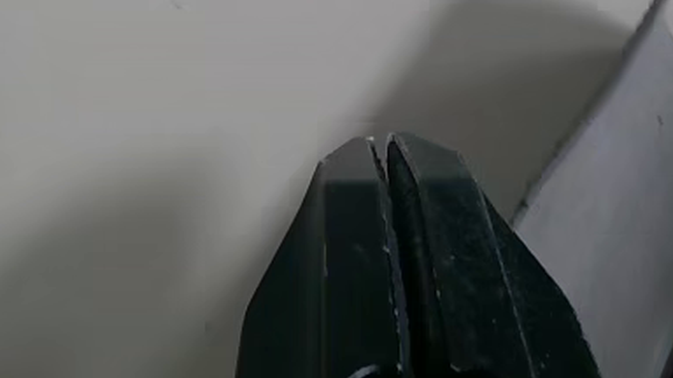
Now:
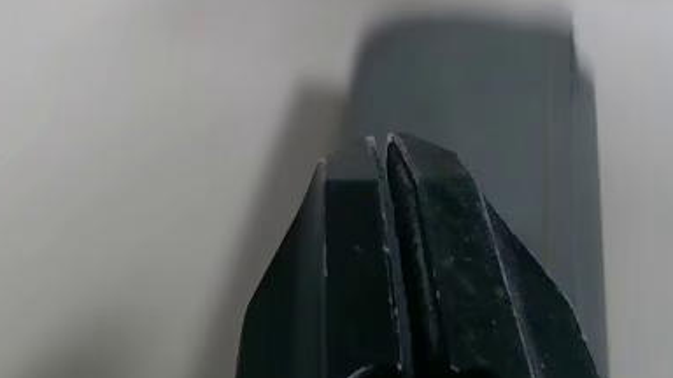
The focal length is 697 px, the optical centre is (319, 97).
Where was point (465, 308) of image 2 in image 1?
on the gripper
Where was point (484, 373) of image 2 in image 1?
on the gripper
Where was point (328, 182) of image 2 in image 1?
on the gripper
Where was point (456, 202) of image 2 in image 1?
on the gripper
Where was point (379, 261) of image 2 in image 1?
on the gripper
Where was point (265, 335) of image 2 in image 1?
on the gripper
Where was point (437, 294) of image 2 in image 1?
on the gripper
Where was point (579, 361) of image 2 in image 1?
on the gripper
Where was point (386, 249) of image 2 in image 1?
on the gripper
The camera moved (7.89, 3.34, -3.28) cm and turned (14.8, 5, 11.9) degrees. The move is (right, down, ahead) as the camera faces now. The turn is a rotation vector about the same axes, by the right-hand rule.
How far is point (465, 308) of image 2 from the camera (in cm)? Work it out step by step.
Same point in image 1: it moves with the camera, so can't triangulate
Depth ~ 6.2 cm
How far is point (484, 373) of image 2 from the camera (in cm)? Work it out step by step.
Same point in image 1: it moves with the camera, so can't triangulate
Depth ~ 5.7 cm
